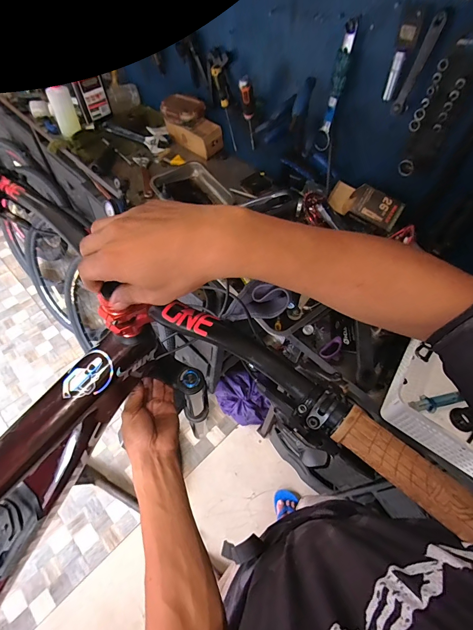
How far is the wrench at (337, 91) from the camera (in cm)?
74.9
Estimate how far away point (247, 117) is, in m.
0.913
